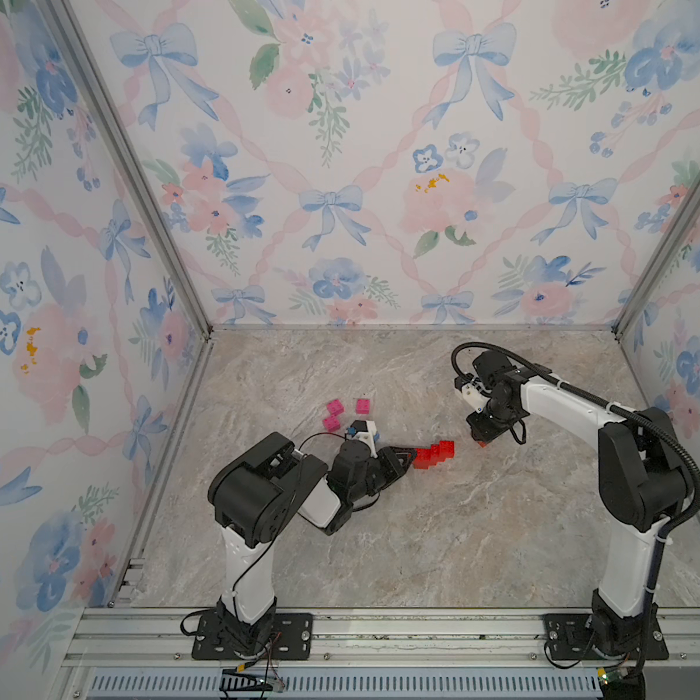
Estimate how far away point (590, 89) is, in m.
0.810
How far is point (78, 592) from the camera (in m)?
0.766
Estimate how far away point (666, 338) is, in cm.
107.7
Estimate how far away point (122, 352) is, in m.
0.879
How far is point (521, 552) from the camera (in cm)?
85.0
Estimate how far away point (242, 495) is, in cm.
52.1
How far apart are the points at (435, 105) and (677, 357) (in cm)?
79.4
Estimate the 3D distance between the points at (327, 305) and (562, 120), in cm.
69.2
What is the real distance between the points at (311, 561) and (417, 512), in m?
0.232
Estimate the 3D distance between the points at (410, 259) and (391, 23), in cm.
47.7
